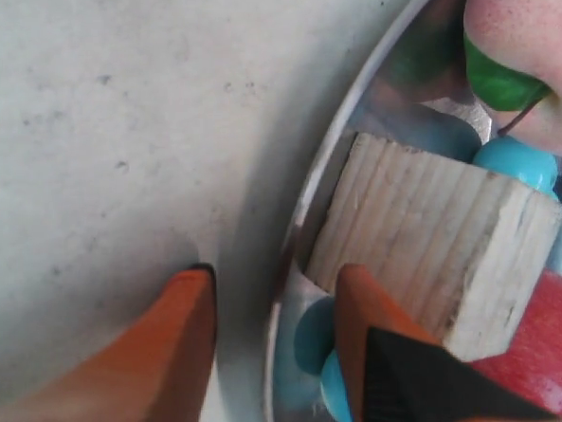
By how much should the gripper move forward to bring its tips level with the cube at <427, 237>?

0.9 cm

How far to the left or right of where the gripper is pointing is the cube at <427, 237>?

right by 3.9 cm

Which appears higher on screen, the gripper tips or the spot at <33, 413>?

the gripper tips

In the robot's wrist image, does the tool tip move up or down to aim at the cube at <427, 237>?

up

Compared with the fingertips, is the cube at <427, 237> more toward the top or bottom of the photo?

top

